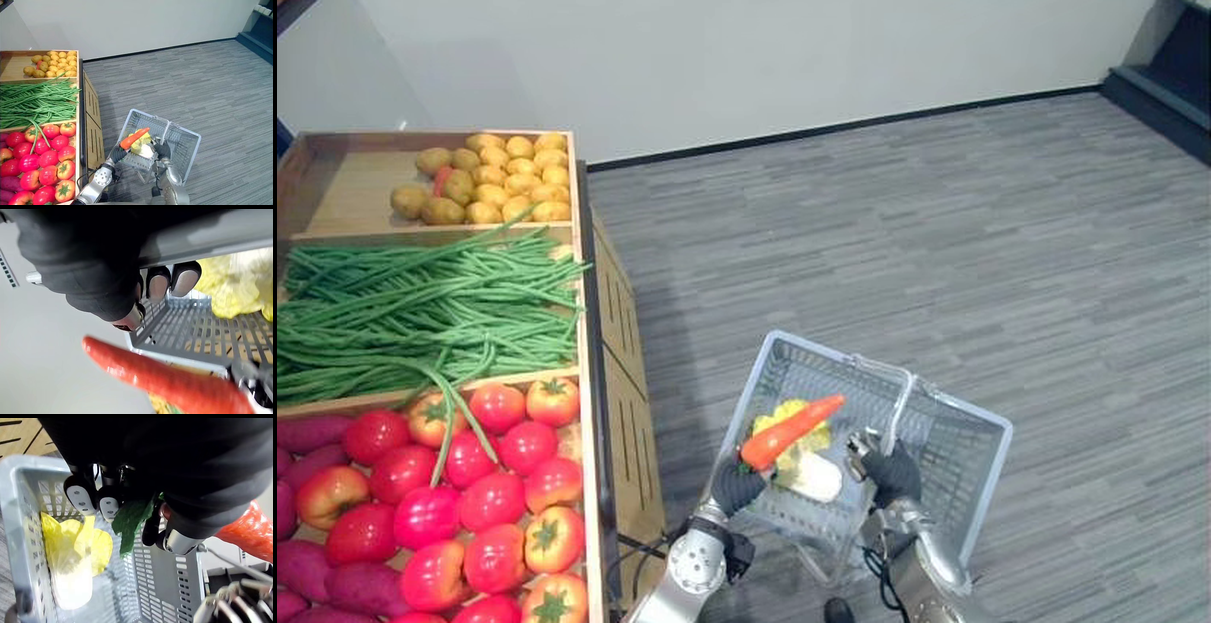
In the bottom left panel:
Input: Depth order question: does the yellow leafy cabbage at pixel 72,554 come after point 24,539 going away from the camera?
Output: Yes.
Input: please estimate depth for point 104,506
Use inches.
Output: 4.4 in.
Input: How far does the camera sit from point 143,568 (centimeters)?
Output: 36.4 cm.
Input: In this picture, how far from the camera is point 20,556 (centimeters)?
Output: 12.2 cm.
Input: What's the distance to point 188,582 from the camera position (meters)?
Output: 0.254 m.
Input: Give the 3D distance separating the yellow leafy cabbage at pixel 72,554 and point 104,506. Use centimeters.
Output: 18.4 cm.
